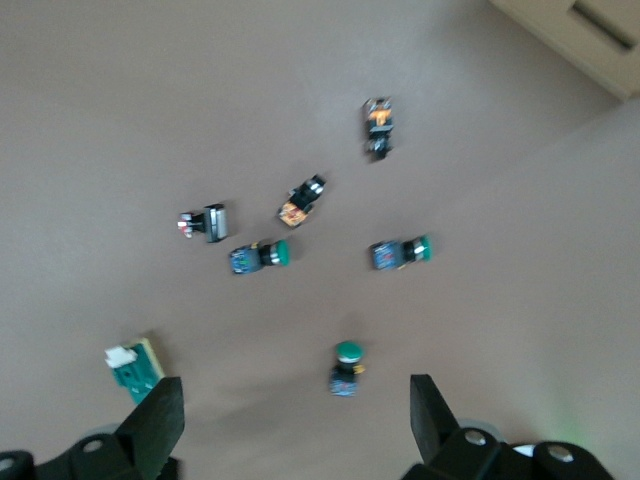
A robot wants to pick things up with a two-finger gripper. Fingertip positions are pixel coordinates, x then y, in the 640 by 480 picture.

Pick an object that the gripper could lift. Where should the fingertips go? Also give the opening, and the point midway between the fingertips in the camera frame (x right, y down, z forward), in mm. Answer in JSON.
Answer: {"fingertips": [[110, 346], [155, 384]], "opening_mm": 88, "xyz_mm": [-283, 185, 575]}

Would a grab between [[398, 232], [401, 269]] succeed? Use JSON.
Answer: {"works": true}

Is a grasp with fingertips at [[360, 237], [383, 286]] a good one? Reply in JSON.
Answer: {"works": false, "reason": "slips"}

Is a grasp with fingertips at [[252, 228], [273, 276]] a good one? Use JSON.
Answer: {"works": true}

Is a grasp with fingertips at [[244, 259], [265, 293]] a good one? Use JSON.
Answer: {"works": false, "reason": "finger_hits_object"}

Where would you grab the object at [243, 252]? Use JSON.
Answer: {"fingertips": [[257, 235], [266, 272]]}

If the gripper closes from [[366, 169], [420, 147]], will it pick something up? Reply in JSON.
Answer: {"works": false, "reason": "slips"}

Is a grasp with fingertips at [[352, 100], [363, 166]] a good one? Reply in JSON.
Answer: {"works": false, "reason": "slips"}

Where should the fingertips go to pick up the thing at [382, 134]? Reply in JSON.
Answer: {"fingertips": [[360, 131], [396, 128]]}

